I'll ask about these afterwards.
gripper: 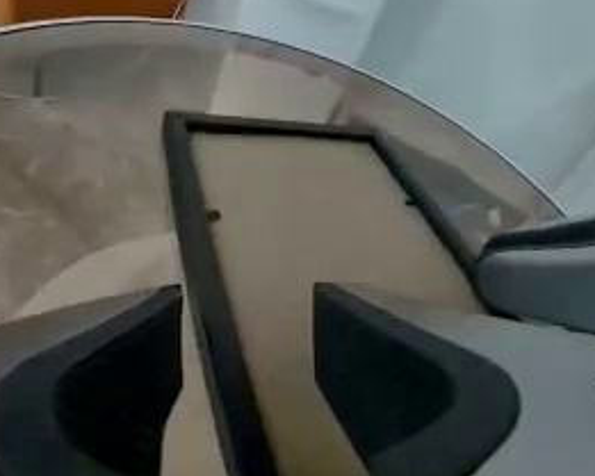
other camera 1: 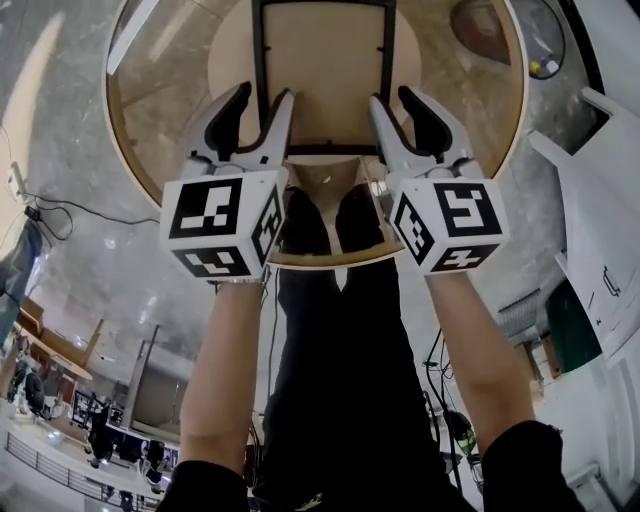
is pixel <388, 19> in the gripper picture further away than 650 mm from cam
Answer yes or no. Yes
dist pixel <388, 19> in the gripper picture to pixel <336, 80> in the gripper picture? Estimated: 740 mm.
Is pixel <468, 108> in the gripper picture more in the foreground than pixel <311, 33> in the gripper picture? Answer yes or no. No
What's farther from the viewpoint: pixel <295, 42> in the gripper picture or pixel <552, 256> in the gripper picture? Pixel <295, 42> in the gripper picture is more distant.
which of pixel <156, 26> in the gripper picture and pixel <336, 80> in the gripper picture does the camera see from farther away Pixel <336, 80> in the gripper picture sits farther back.
